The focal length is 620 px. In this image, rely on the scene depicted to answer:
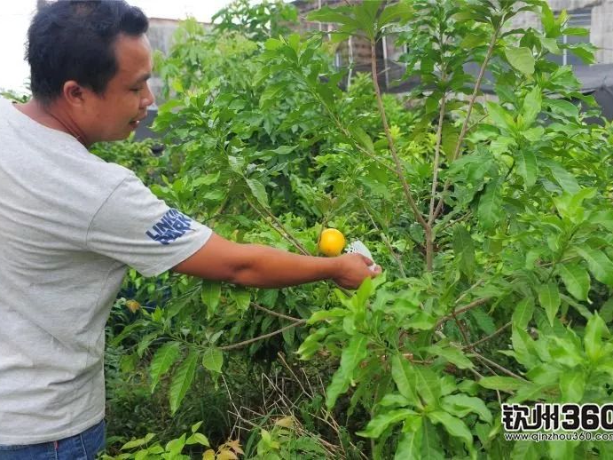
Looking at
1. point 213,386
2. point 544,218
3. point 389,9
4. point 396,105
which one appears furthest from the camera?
point 396,105

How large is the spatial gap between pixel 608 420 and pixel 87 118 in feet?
4.99

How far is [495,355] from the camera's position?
2558 mm

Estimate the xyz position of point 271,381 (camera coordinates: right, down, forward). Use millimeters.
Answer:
(-156, 667, 2746)

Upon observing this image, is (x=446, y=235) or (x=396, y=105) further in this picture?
(x=396, y=105)

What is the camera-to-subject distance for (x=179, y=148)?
2.66 metres

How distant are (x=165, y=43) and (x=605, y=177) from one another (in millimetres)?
9890

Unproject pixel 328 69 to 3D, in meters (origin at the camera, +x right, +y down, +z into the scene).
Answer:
(0.13, -0.96, 3.71)

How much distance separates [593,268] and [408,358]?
522mm

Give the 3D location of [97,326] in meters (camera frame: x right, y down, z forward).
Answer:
(-0.62, 0.28, 1.85)

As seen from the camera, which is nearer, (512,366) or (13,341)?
(13,341)

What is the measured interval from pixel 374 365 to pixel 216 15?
575 centimetres

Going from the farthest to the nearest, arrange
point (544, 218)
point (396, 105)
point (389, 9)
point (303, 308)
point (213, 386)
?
point (396, 105) → point (213, 386) → point (303, 308) → point (389, 9) → point (544, 218)

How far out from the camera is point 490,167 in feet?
5.55

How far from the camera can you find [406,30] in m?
2.39

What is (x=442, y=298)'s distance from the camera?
5.62ft

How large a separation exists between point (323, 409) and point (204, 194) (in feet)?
3.56

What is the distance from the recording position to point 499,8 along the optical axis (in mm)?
2038

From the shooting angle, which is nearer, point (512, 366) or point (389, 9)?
point (389, 9)

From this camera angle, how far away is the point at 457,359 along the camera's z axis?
1.52 m

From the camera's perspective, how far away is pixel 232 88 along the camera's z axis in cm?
526

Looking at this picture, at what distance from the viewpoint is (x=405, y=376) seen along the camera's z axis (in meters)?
1.41

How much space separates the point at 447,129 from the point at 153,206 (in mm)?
1400
